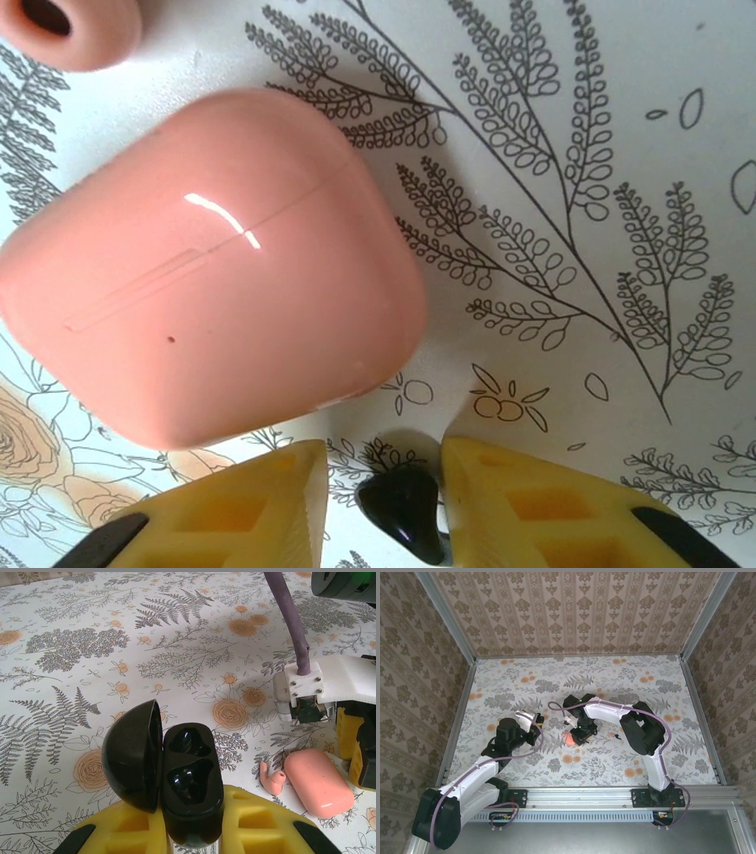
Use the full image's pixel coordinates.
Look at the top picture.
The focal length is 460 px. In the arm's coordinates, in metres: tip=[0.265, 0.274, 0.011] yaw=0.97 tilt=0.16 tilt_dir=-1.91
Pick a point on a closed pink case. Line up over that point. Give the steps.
Closed pink case: pixel (213, 272)
Where the gripper would land: (387, 459)
Error right in the image ≈ -0.018 m
Error up in the image ≈ 0.051 m
Image right, in the arm's axes = (cos(yaw), sin(yaw)) = (cos(0.97), sin(0.97)) = (0.565, 0.825)
Image up, in the arm's axes = (-sin(yaw), cos(yaw)) = (-0.825, 0.565)
Move = error right × image right + error up × image up = -0.018 × (0.565, 0.825) + 0.051 × (-0.825, 0.565) = (-0.052, 0.014) m
Target = tip + move = (0.265, 0.274) + (-0.052, 0.014) = (0.213, 0.288) m
Length of the move = √((-0.052)² + 0.014²) = 0.054 m
Lined up to begin with (within 0.02 m)? 0.054 ≥ 0.02, so no
